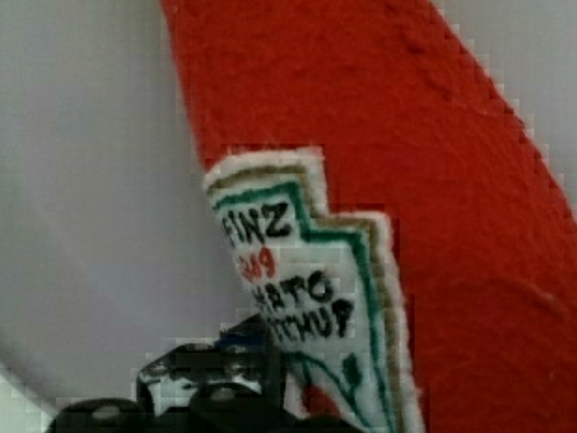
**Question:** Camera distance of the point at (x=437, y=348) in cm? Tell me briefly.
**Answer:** The point at (x=437, y=348) lies at roughly 11.9 cm from the camera.

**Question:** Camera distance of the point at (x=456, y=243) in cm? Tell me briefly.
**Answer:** The point at (x=456, y=243) lies at roughly 11.8 cm from the camera.

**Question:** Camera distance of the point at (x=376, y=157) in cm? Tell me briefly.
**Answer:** The point at (x=376, y=157) lies at roughly 11.9 cm from the camera.

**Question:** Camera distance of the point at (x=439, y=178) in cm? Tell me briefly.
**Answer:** The point at (x=439, y=178) lies at roughly 11.9 cm from the camera.

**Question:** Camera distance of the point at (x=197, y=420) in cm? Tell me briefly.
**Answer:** The point at (x=197, y=420) lies at roughly 10.1 cm from the camera.

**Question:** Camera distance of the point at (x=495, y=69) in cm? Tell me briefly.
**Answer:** The point at (x=495, y=69) lies at roughly 15.4 cm from the camera.

